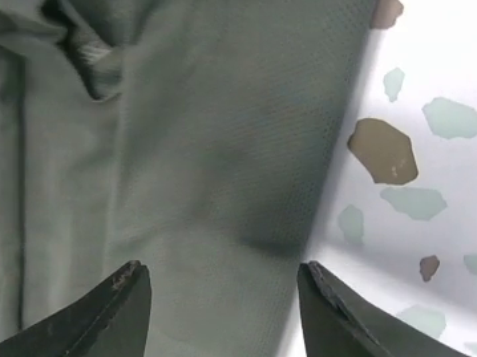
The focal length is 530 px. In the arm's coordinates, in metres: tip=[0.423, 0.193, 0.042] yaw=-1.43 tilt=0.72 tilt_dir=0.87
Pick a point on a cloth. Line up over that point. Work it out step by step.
Cloth: pixel (112, 82)
Going straight down, the gripper lands at: (263, 240)
Error right in the picture ≈ -0.057 m
Error up in the picture ≈ 0.047 m
Picture right, in the arm's axes = (cos(yaw), sin(yaw)) = (cos(-1.43), sin(-1.43)) = (0.140, -0.990)
Picture up, in the arm's axes = (-sin(yaw), cos(yaw)) = (0.990, 0.140)
Move = error right × picture right + error up × picture up = -0.057 × (0.140, -0.990) + 0.047 × (0.990, 0.140) = (0.039, 0.063) m
New position = tip + move = (0.423, 0.193) + (0.039, 0.063) = (0.462, 0.256) m
Distance to move = √(0.039² + 0.063²) = 0.074 m
Lined up before moving (within 0.02 m)? 0.074 ≥ 0.02, so no
